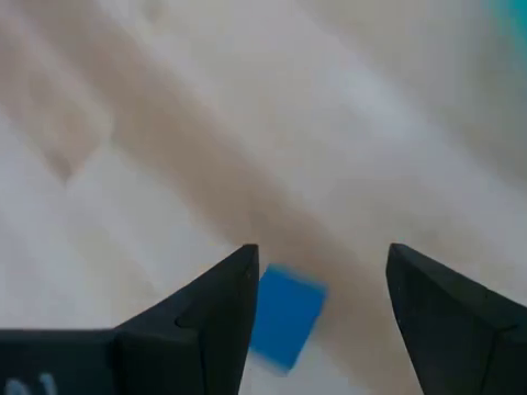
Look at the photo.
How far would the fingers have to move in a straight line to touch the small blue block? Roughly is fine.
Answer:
About 0.06 m.
